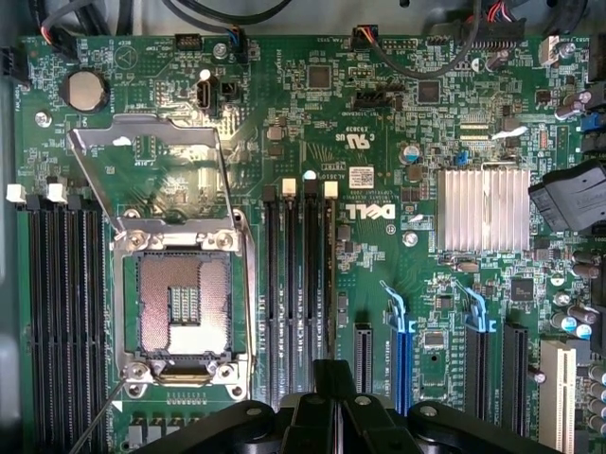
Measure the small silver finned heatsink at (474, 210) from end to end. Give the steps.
Physical span ≈ 4.6 cm
Edges: (437, 210), (529, 210)
Span in pixels = 529 - 437 = 92 px
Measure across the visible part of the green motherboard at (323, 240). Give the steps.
Physical span ≈ 30.7 cm
Edges: (19, 245), (581, 237)
Span in pixels = √((581 - 19)² + (245 - 237)²) = 562 px
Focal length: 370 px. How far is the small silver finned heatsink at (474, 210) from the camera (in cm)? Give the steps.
Distance from the camera = focal length × physical span / span in pixels = 370 × 4.6 / 92 = 18.5 cm
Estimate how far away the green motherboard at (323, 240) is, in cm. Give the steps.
Distance from the camera = focal length × physical span / span in pixels = 370 × 30.7 / 562 = 20.2 cm
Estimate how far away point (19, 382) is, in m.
0.205
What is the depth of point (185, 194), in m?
0.202
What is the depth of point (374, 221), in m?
0.202
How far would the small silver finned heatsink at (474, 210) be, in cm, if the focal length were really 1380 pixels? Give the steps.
Distance from the camera = focal length × physical span / span in pixels = 1380 × 4.6 / 92 = 69.0 cm
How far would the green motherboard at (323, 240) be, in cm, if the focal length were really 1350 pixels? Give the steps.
Distance from the camera = focal length × physical span / span in pixels = 1350 × 30.7 / 562 = 73.7 cm
